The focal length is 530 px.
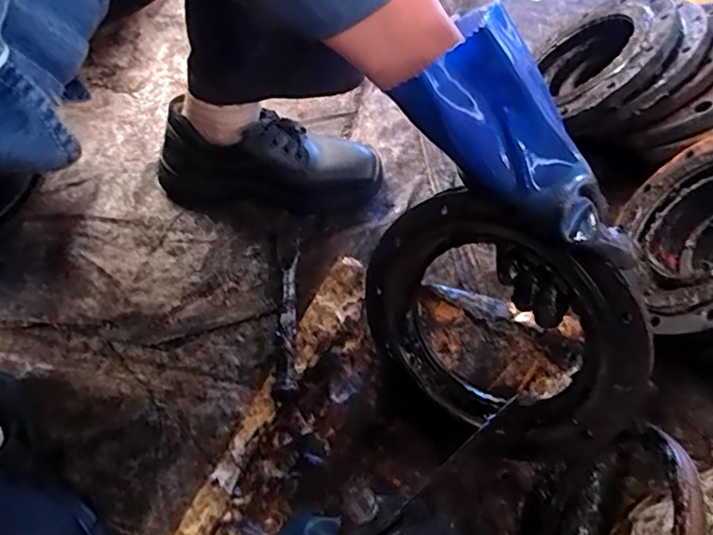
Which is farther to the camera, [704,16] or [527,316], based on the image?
[704,16]

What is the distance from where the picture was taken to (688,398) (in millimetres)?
537

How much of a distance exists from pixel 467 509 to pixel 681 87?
0.520 m

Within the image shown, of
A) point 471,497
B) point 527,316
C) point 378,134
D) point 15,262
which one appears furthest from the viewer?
point 378,134

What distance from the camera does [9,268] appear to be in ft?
1.935

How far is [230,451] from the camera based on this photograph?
503 mm

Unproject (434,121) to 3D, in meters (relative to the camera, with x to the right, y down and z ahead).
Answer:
(0.053, -0.099, 0.355)

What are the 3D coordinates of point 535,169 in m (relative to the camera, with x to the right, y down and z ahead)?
(0.119, -0.065, 0.346)

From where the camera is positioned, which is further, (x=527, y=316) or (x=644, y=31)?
(x=644, y=31)

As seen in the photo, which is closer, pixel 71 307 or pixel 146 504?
pixel 146 504

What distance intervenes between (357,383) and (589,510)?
9.16 inches

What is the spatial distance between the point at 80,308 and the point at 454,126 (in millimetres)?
432

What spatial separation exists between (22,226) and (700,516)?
0.686m

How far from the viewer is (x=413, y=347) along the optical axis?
0.507 m

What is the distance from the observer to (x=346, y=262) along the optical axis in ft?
1.971

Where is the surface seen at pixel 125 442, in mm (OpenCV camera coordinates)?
(-211, 160, 510)

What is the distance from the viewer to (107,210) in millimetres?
634

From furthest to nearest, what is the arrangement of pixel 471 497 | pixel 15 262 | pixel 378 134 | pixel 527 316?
pixel 378 134, pixel 15 262, pixel 527 316, pixel 471 497

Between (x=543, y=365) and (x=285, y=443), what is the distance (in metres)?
0.258

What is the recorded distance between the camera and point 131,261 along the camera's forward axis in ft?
1.986

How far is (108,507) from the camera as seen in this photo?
0.481m

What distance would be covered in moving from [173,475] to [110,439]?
68 mm

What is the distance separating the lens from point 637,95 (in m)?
0.597
